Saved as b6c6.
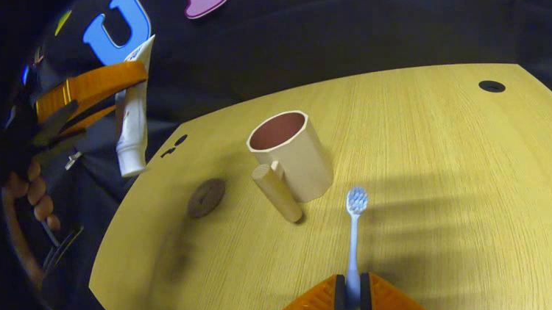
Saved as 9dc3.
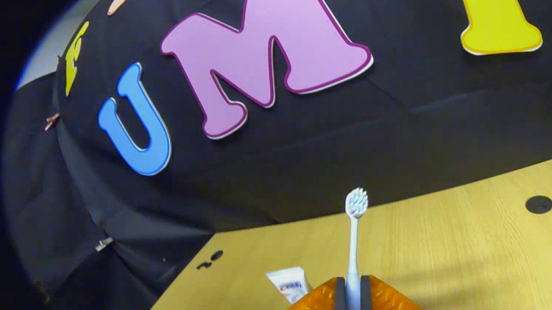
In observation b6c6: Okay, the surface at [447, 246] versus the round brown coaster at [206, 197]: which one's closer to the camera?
the surface at [447, 246]
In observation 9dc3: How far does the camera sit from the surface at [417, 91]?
32.4 centimeters
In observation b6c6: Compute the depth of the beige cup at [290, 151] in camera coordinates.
25.3 centimeters
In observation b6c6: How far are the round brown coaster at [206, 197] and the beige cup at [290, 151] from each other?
24.4 centimeters
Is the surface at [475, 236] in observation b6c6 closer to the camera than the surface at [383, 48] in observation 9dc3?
yes
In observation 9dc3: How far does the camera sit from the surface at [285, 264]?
47.9 centimeters
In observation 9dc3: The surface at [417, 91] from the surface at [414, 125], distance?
7.0 centimeters
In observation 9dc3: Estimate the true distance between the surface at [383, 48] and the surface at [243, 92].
25.8 centimeters
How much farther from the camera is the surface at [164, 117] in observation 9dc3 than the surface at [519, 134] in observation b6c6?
33.8 centimeters
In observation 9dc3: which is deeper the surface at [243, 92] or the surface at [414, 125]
the surface at [243, 92]
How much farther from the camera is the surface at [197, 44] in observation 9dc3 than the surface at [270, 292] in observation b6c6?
18.5 centimeters
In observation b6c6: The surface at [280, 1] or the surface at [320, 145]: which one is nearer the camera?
the surface at [320, 145]
